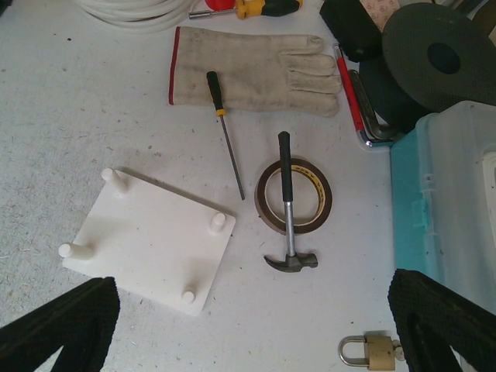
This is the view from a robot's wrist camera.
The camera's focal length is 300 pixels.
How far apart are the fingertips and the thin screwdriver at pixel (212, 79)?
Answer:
approx. 352 mm
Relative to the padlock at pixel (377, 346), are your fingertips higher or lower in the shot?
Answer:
higher
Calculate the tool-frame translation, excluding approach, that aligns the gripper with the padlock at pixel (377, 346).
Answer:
153 mm to the right, 260 mm down
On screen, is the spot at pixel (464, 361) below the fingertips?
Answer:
yes
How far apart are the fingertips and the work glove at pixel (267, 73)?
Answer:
approx. 386 mm
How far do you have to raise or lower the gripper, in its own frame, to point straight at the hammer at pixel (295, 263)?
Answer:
176 mm down
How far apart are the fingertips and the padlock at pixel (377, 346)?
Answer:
approx. 343 mm
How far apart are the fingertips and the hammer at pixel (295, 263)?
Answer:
approx. 282 mm
